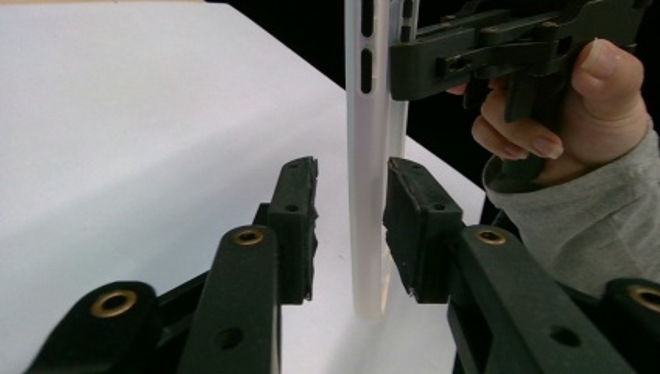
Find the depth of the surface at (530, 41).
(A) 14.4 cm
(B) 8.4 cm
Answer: (A) 14.4 cm
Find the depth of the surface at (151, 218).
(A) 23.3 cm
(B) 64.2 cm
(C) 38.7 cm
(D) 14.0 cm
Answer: (A) 23.3 cm
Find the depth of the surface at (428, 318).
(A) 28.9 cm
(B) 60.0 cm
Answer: (A) 28.9 cm
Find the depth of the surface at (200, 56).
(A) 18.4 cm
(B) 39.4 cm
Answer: (B) 39.4 cm
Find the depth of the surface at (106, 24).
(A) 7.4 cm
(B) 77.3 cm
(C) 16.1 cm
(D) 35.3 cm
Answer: (D) 35.3 cm
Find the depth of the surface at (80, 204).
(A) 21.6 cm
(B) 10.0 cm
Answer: (A) 21.6 cm
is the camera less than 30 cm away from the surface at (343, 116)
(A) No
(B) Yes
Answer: (A) No
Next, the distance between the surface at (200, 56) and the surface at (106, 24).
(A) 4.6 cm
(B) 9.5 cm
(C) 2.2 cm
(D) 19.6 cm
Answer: (B) 9.5 cm
